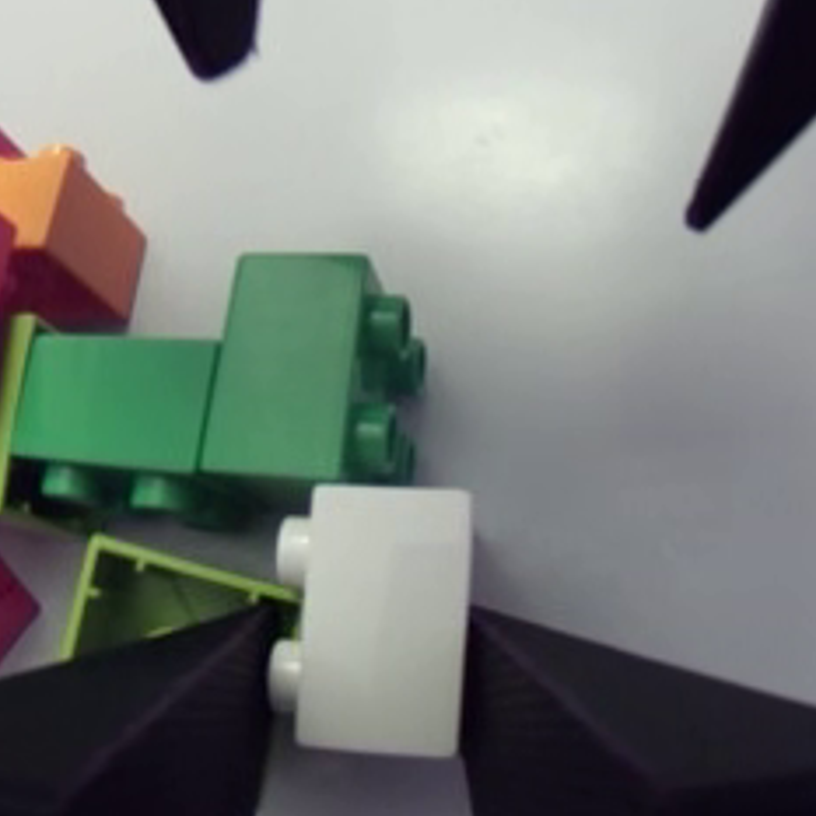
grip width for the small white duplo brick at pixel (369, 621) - 2.0 cm
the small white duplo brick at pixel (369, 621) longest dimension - 3.3 cm
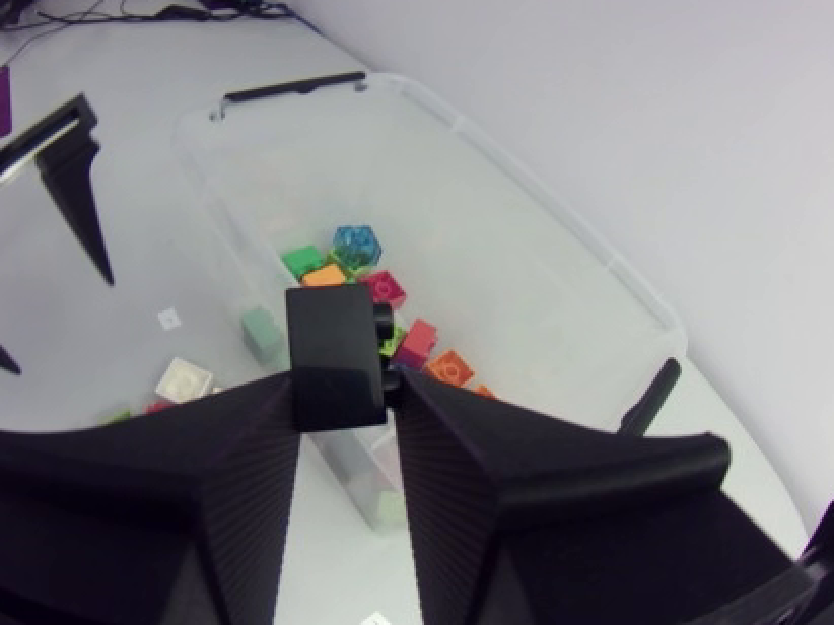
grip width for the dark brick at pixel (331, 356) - 2.1 cm
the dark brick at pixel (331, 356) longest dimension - 3.4 cm
